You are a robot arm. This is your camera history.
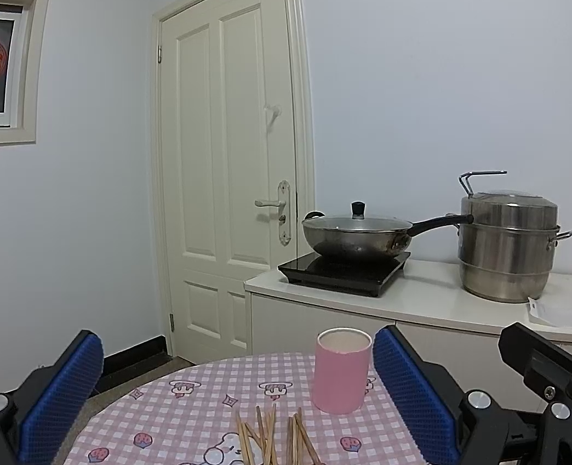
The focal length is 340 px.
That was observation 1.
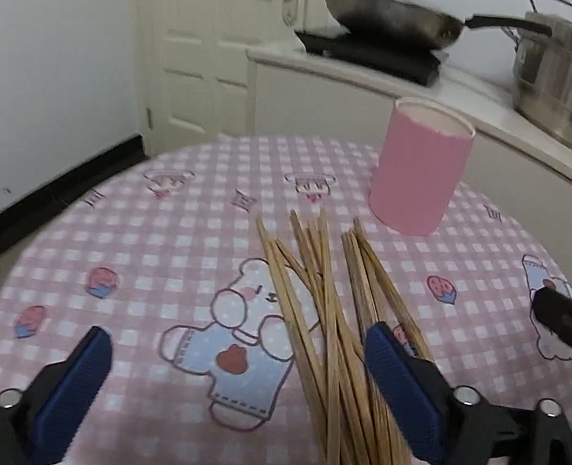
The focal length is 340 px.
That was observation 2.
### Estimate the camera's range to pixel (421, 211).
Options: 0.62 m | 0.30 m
0.30 m

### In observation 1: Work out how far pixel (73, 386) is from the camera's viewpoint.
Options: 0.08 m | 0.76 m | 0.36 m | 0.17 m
0.08 m

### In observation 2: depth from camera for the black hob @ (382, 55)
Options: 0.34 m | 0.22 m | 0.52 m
0.52 m

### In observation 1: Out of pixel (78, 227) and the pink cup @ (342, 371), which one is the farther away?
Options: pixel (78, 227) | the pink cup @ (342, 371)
pixel (78, 227)

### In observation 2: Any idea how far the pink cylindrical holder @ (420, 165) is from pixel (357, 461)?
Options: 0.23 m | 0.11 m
0.23 m

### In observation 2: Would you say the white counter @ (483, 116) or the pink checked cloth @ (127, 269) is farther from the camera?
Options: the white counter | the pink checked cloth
the white counter

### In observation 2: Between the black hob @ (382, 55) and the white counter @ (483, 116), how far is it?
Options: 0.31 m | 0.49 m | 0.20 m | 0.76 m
0.20 m

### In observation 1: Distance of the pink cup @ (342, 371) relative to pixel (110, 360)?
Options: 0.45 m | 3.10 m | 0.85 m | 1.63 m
1.63 m

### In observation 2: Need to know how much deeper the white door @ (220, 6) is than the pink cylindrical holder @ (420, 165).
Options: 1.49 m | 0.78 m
0.78 m

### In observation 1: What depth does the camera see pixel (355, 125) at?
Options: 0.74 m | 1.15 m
1.15 m

